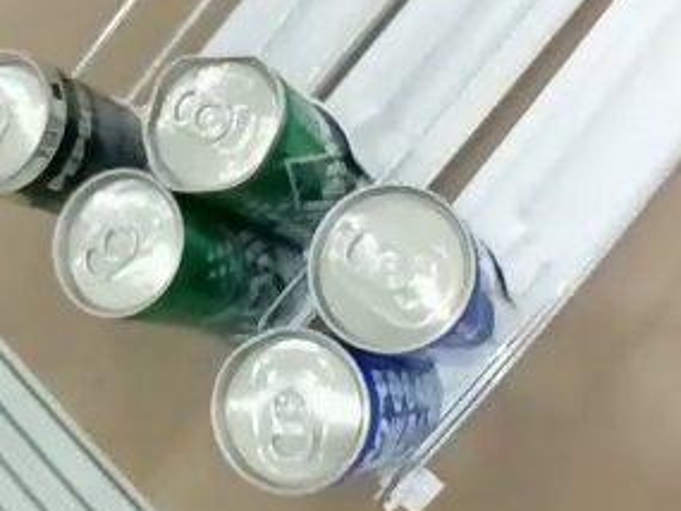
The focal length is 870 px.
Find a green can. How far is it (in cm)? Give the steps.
Position in the image: (232, 137)
Opposite edges: (228, 208), (283, 81)
Size in pixels = √((283 − 228)² + (208 − 81)²) = 138 px
Real size ≈ 4.6 cm
Depth = focal length × real size ÷ size in pixels = 870 × 4.6 ÷ 138 = 29.0 cm
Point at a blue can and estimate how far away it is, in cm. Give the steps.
Position in the image: (311, 411)
Opposite edges: (327, 335), (327, 485)
Size in pixels = 485 − 335 = 150 px
Real size ≈ 4.6 cm
Depth = focal length × real size ÷ size in pixels = 870 × 4.6 ÷ 150 = 26.7 cm
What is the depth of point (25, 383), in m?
0.647
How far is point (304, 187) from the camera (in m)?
0.302
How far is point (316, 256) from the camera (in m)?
0.265
